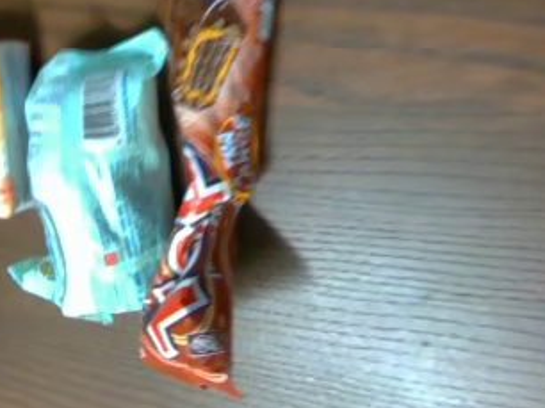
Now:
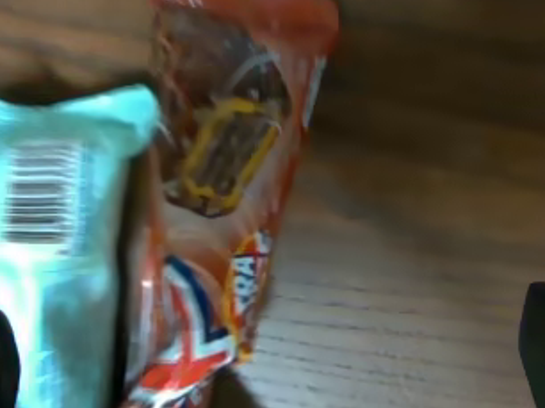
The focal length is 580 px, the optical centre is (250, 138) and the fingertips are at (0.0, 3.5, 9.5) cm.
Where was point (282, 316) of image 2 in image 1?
[280, 168]
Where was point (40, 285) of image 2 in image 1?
[109, 164]
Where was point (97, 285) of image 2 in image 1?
[148, 158]
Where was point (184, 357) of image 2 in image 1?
[195, 196]
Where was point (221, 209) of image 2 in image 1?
[205, 104]
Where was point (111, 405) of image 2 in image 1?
[169, 229]
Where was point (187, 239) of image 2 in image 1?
[188, 125]
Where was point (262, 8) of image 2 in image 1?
out of view
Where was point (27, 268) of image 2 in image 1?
[100, 154]
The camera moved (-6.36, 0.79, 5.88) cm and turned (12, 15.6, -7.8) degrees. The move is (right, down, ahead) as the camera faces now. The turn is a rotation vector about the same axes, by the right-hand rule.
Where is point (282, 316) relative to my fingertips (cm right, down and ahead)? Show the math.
In image 1: (280, 168)
Lens distortion: small
With the camera's turn undone = (280, 168) rotated by (-12, -15.6, 7.8) degrees = (105, 289)
Parallax in x = 105 - 282 = -177 px
Pixels from centre = 105 - 250 = -145 px
Depth = (focal length * move right - pixels from centre * move ahead) / parallax = (580 * (-6.36) - (-145) * 5.88) / (-177) = (-3688.8 - (-852.6)) / (-177) = -2836.2 / (-177) = 16.0 cm
Right of the camera = (x - centre x) * depth / focal length = (282 - 250) * 16.0 / 580 = 0.9 cm
Down from the camera = (y - centre y) * depth / focal length = (316 - 138) * 16.0 / 580 = 4.9 cm
Offset = (right, down, depth) - fingertips = (0.9, 4.9, 16.0) - (0.0, 3.5, 9.5) = (0.9, 1.4, 6.5) cm
Would closing now pinch that exact spot? no
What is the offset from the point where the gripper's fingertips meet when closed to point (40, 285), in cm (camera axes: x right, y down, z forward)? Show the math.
In image 1: (109, 164)
Lens distortion: small
With the camera's turn undone = (109, 164) rotated by (-12, -15.6, 7.8) degrees = (-94, 265)
Parallax in x = -94 - 40 = -134 px
Pixels from centre = -94 - 250 = -344 px
Depth = (focal length * move right - pixels from centre * move ahead) / parallax = (580 * (-6.36) - (-344) * 5.88) / (-134) = (-3688.8 - (-2022.72)) / (-134) = -1666.08 / (-134) = 12.4 cm
Right of the camera = (x - centre x) * depth / focal length = (40 - 250) * 12.4 / 580 = -4.5 cm
Down from the camera = (y - centre y) * depth / focal length = (285 - 138) * 12.4 / 580 = 3.1 cm
Offset = (right, down, depth) - fingertips = (-4.5, 3.1, 12.4) - (0.0, 3.5, 9.5) = (-4.5, -0.4, 2.9) cm
Would closing now pinch that exact spot? no
